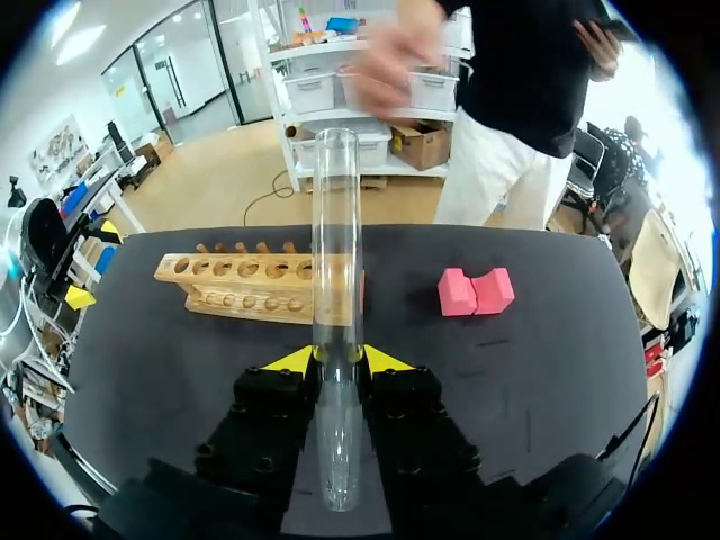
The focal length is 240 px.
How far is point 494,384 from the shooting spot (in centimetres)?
19.8

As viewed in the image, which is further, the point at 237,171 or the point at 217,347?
the point at 237,171

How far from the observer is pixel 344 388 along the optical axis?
0.300 ft

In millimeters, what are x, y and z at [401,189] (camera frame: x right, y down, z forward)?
(386, -505, 1576)

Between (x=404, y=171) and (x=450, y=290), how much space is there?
1.399 metres

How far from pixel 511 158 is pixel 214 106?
5.094 m

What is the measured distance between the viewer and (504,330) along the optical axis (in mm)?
232

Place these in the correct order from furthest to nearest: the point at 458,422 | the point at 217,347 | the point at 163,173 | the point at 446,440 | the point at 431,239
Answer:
the point at 163,173, the point at 431,239, the point at 217,347, the point at 458,422, the point at 446,440

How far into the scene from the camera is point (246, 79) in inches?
94.10

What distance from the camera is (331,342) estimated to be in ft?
0.308

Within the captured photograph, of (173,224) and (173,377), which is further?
(173,224)

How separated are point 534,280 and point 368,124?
147.2cm

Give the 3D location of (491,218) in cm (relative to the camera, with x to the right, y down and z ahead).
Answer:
(96.8, -28.8, 135.5)

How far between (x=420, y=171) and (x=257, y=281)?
1496 millimetres

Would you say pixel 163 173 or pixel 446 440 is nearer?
pixel 446 440

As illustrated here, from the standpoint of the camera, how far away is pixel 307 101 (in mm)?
1107

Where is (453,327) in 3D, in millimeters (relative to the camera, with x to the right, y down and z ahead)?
(123, 75, 244)

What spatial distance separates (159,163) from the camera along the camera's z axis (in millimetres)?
2584

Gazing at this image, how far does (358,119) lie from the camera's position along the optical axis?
4.739 ft

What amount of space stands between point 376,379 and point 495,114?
1.846 feet

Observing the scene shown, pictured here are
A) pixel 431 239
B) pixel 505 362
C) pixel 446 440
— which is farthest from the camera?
pixel 431 239

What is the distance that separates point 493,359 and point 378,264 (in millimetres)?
187

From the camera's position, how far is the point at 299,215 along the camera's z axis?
5.046 feet
